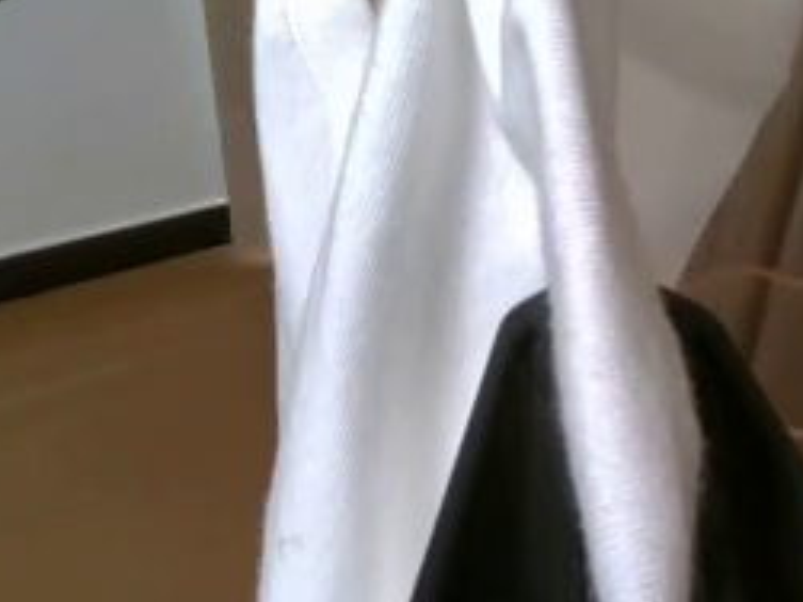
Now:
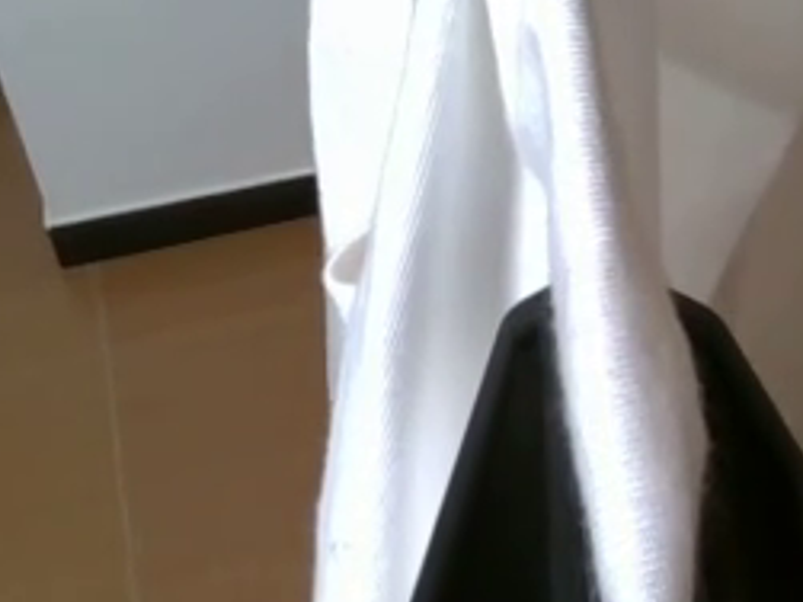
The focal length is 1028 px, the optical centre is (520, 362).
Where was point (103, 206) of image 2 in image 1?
out of view
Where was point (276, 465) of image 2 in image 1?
[33, 555]
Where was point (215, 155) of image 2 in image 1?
out of view
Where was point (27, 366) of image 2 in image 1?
out of view
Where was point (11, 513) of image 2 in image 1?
out of view
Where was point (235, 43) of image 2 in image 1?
out of view
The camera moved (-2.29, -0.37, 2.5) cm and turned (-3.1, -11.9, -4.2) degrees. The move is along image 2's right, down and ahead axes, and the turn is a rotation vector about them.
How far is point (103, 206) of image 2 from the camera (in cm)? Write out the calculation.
Match in image 1: out of view, so can't triangulate
Estimated depth ≈ 175.1 cm
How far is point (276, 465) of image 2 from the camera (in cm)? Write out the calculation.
Match in image 1: (33, 555)
Lens distortion: small
Corrected for the turn = (33, 555) rotated by (3.1, 11.9, 4.2) degrees = (267, 460)
Disparity in x = 267 - 276 = -9 px, too small to triangulate
Estimated depth ≈ 146.8 cm
